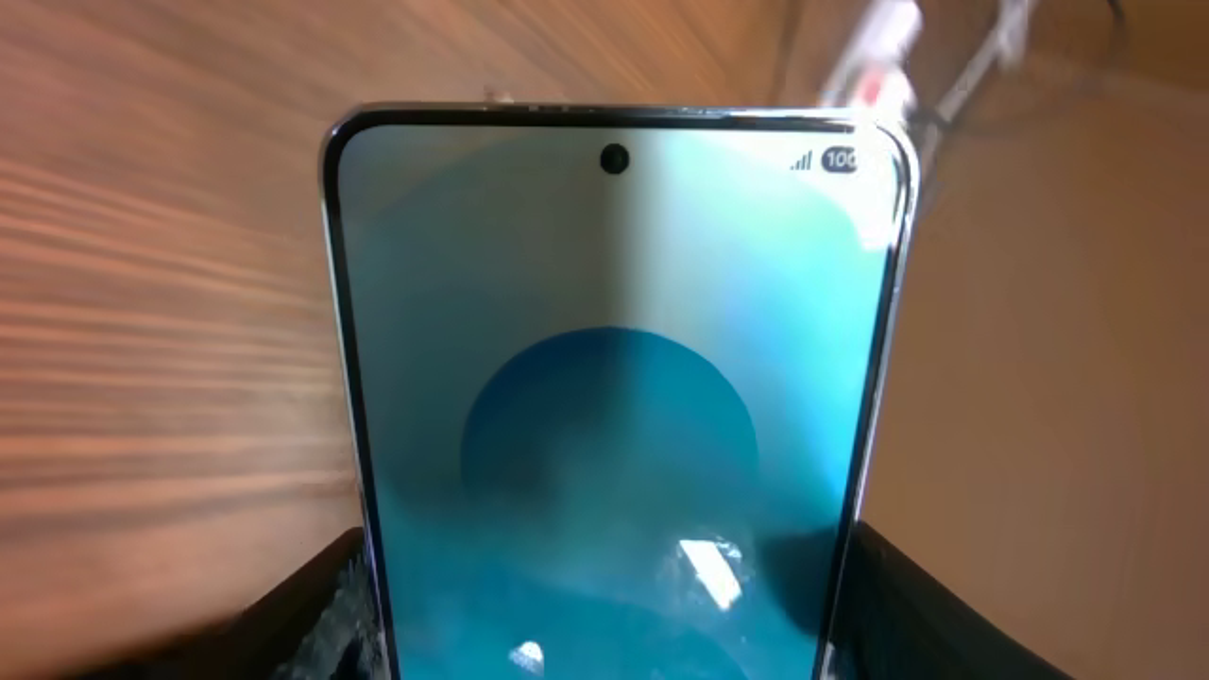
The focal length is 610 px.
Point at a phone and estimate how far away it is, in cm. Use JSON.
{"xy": [618, 267], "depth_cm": 8.0}
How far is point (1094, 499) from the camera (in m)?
0.712
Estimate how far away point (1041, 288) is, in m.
0.759
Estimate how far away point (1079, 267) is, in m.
0.743
